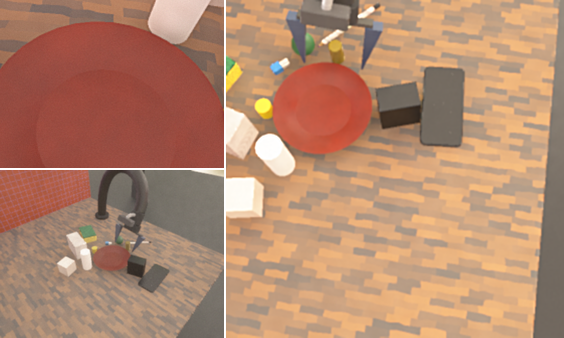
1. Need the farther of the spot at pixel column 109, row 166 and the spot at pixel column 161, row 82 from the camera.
the spot at pixel column 161, row 82
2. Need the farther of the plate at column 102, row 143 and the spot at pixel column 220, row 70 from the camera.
the spot at pixel column 220, row 70
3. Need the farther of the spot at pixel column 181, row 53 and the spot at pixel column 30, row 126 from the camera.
the spot at pixel column 181, row 53
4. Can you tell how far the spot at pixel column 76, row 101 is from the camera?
18.7 cm
